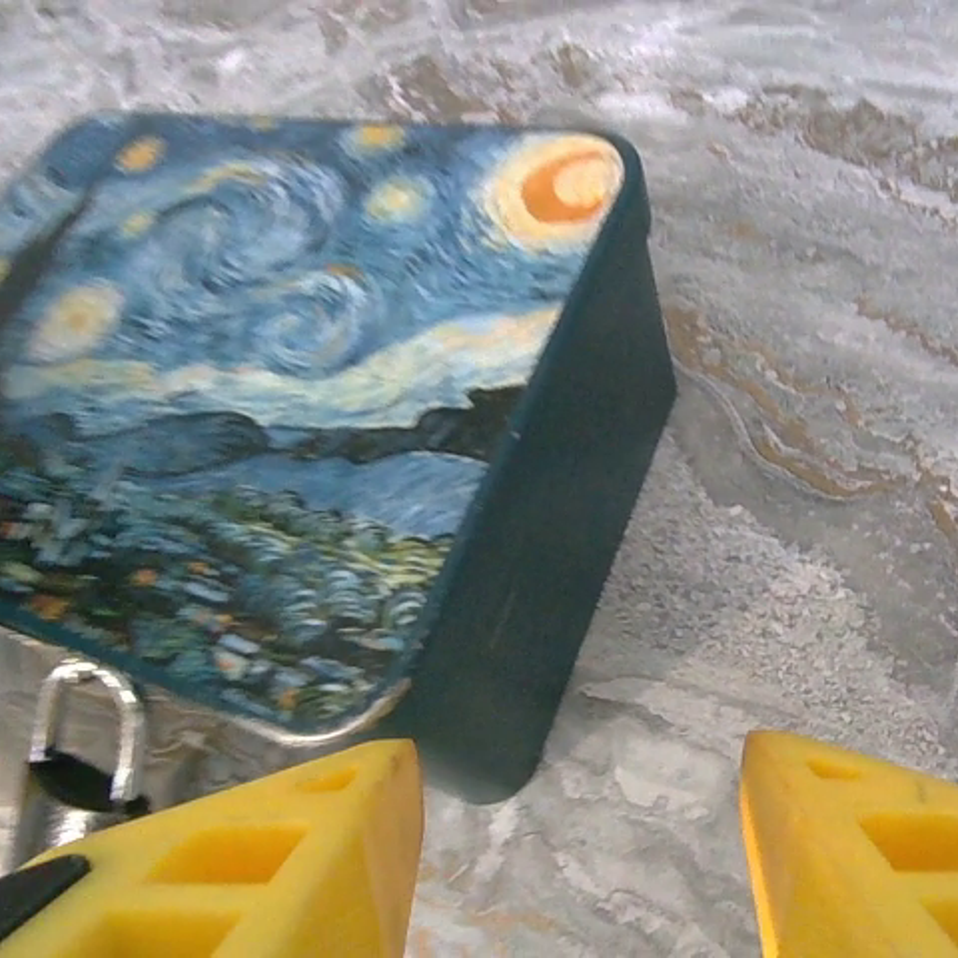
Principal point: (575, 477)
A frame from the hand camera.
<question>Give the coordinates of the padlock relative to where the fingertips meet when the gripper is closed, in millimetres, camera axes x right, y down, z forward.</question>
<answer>(-109, 34, 72)</answer>
